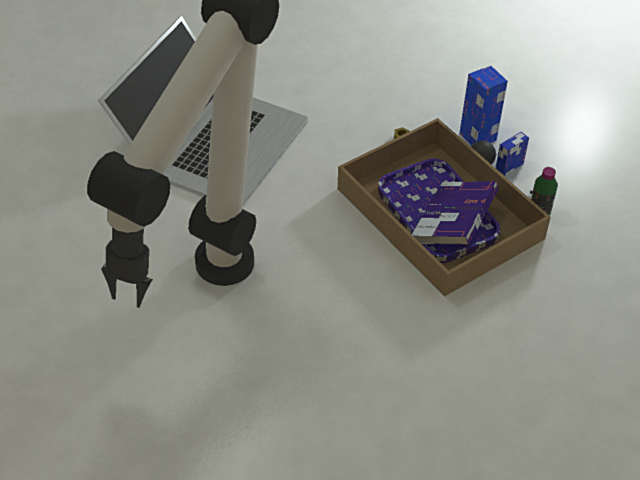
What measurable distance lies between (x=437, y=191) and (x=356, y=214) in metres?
0.198

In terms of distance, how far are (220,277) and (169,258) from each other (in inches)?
5.82

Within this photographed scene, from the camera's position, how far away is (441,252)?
100.86 inches

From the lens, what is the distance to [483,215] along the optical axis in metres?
2.554

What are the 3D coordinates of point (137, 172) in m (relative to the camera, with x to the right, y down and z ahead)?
(-0.318, -0.118, 1.980)

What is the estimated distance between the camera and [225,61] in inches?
81.33

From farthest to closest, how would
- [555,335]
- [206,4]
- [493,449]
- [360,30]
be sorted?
[360,30] > [555,335] > [493,449] > [206,4]

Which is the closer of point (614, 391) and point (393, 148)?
point (614, 391)

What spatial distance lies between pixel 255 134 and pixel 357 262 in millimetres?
471

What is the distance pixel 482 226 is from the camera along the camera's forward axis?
261.8cm

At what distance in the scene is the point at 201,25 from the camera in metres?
3.106

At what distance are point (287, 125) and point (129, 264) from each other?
84.5 cm

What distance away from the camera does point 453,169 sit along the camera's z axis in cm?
274.6

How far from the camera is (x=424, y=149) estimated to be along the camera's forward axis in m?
2.791

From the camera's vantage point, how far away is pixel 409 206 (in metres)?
2.656

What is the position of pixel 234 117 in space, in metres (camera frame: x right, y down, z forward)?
(-0.167, -0.240, 2.218)

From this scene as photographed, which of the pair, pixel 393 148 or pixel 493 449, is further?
pixel 393 148
